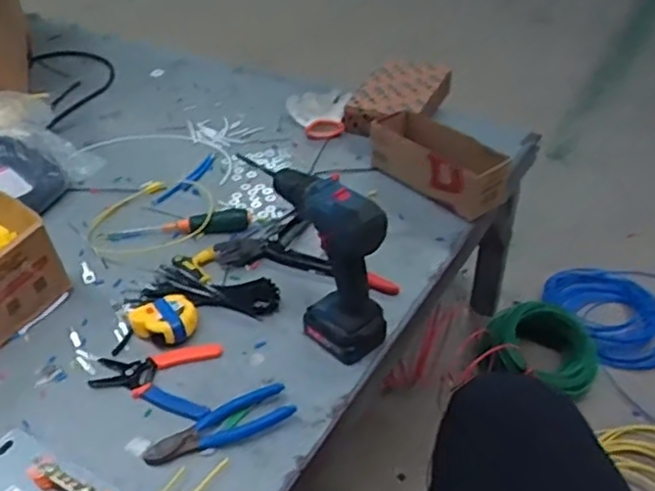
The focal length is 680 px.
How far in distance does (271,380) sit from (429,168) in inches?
19.43

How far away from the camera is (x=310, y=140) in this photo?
1.322 meters

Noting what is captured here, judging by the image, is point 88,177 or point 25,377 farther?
point 88,177

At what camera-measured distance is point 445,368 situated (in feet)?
4.794

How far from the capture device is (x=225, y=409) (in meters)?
0.773

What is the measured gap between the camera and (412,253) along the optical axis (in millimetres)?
1017

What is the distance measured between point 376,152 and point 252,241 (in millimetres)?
333

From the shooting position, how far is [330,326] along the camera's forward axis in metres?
0.850

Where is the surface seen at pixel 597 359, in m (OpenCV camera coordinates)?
(0.627, 0.265, 1.570)

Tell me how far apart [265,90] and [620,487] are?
111.4cm

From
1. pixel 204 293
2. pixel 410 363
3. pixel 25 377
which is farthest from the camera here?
pixel 410 363

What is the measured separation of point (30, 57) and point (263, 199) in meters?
0.904

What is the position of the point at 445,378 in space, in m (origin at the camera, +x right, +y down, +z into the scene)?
(0.255, 0.286, 1.459)

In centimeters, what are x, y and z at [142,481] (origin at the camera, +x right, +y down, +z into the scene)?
(-19.5, 24.9, 71.4)

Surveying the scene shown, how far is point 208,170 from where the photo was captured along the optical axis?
4.084 ft

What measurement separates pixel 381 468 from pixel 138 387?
1.983 ft

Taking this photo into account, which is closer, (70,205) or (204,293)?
(204,293)

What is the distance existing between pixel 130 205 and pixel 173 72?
53.4 centimetres

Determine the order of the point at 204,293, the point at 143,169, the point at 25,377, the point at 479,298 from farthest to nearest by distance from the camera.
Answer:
the point at 479,298
the point at 143,169
the point at 204,293
the point at 25,377

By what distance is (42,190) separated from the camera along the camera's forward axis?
116.1 centimetres

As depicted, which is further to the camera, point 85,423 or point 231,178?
point 231,178

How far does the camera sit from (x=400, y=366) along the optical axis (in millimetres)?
1408

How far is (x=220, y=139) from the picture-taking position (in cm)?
133.5
